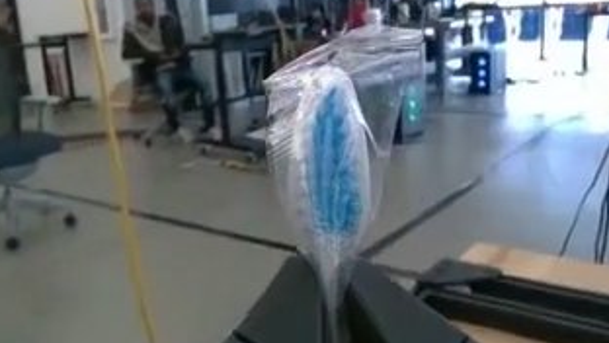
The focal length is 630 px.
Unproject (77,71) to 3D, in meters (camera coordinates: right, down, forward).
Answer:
(-1.990, -0.878, 5.419)

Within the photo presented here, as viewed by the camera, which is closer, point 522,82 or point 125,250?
point 125,250

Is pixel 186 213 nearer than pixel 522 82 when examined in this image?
Yes

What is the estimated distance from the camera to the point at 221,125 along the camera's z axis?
4.762 m

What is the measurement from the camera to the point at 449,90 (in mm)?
5736

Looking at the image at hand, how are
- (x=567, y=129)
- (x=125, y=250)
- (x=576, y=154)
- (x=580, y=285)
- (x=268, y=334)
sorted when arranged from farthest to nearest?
(x=567, y=129)
(x=576, y=154)
(x=125, y=250)
(x=580, y=285)
(x=268, y=334)

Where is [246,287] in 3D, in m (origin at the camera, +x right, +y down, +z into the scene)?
(-0.242, 0.481, 2.616)

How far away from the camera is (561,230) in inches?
118.19

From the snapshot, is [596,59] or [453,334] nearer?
[453,334]

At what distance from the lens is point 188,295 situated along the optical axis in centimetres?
256.3

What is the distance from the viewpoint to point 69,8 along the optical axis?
5.269 metres

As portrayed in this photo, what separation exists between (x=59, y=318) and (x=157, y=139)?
9.349 feet

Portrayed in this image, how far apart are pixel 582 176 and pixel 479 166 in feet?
1.975

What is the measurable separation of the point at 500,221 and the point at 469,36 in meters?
2.475

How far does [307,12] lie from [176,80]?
1.126 metres

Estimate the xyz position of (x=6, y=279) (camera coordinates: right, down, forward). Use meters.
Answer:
(-1.358, 0.494, 2.804)

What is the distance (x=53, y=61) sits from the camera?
534.7 cm

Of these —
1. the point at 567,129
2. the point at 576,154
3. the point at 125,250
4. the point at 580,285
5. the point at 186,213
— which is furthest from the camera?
the point at 567,129

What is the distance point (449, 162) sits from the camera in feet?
13.908

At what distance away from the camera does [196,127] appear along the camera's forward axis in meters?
5.046

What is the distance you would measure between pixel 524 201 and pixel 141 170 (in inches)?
101.31

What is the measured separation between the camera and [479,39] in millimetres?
5256

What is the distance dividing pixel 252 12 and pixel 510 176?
2.168 meters
